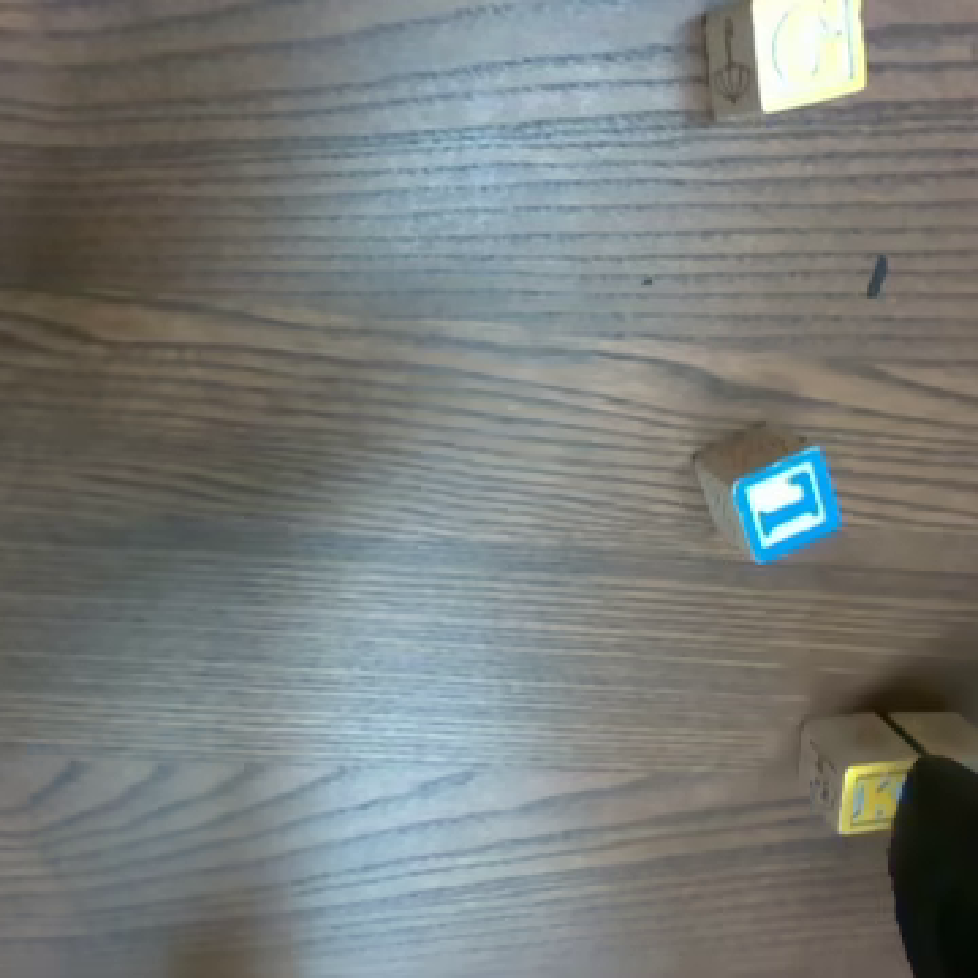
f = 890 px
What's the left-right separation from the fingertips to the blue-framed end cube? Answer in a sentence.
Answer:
Seen from the wrist camera, the blue-framed end cube is offset from the fingertips by 11.3 cm right.
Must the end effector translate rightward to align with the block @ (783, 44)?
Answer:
yes
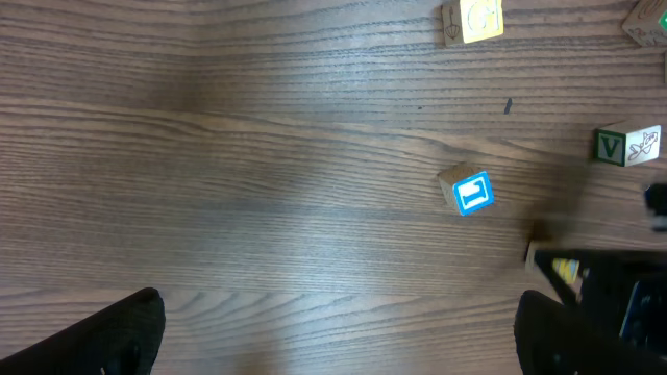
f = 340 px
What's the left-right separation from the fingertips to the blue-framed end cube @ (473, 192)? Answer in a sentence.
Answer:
Seen from the wrist camera, the blue-framed end cube @ (473, 192) is offset from the fingertips by 11.3 cm right.
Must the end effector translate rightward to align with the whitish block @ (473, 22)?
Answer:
yes
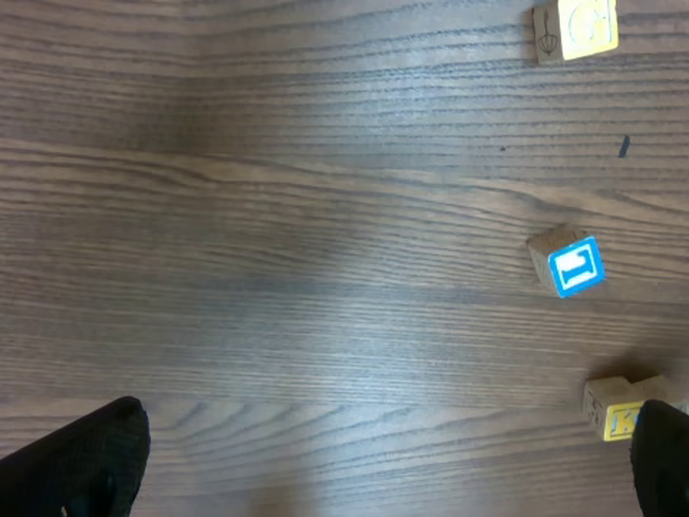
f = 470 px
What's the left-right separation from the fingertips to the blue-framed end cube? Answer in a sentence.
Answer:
Seen from the wrist camera, the blue-framed end cube is offset from the fingertips by 11.3 cm right.
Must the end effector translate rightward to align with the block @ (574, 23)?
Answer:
yes
